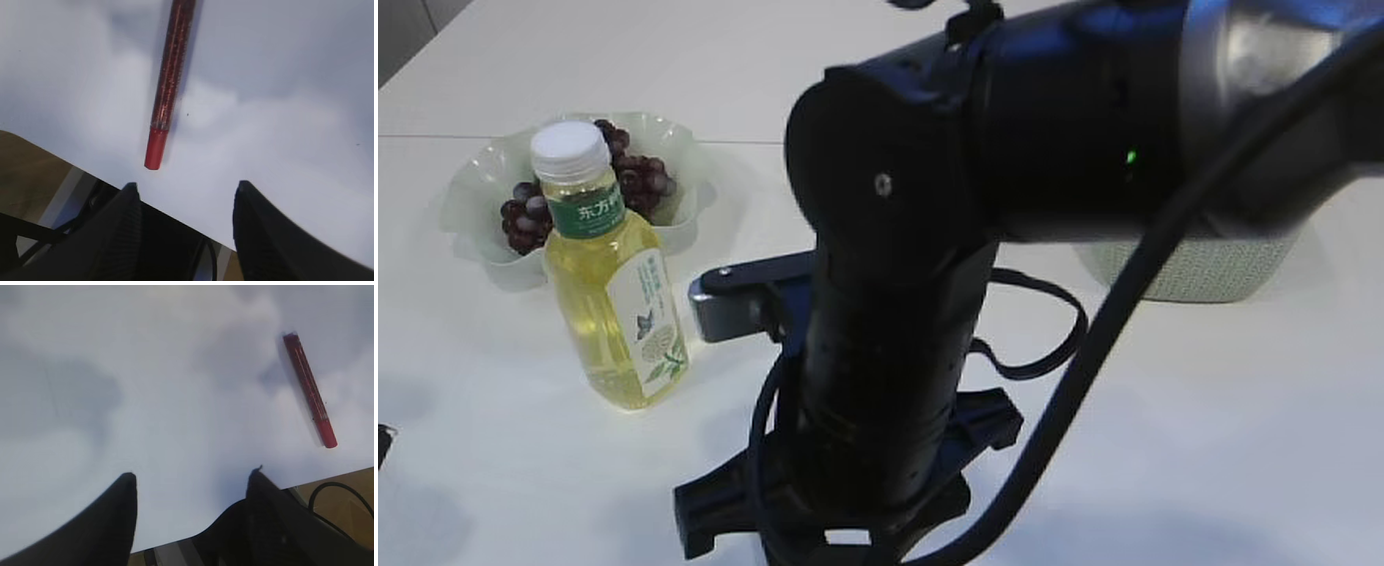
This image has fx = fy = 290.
> From the tips of the fingers, how far forward along the approach axis is the slim red glitter glue stick at (x=167, y=82)? (Unit: mm) Answer in JSON.
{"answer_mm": 84}
> L/R offset to the slim red glitter glue stick at (x=167, y=82) from the tips? (Unit: mm) Answer in JSON. Positive means right.
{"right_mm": -10}
> In its own camera frame, must the tool tip rise or drop to point straight at the slim red glitter glue stick at (x=167, y=82)? Answer in JSON.
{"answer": "up"}
